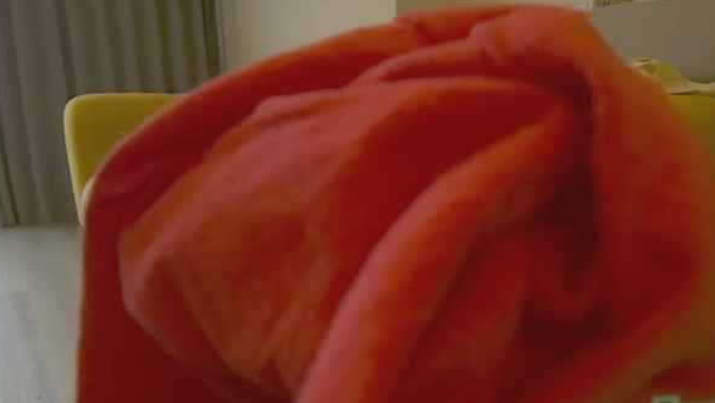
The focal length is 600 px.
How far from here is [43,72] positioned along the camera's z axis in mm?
3148

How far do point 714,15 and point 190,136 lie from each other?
4.163 feet

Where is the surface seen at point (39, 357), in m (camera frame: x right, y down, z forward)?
(-0.774, 0.385, 1.577)

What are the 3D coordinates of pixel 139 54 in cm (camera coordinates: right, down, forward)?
(-112.6, -76.5, 336.9)

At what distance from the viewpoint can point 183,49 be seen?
347.6cm

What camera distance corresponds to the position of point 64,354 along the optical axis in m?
1.59

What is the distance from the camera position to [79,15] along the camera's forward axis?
320.0cm

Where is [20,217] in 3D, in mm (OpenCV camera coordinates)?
(-1630, 87, 3168)

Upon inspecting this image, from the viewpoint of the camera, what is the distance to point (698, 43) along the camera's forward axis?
1.13m

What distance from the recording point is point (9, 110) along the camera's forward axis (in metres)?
3.09

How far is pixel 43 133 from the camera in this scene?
3.18 metres

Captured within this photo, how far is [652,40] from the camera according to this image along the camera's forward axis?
4.002 ft

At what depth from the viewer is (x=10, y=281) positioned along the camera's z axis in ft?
7.21
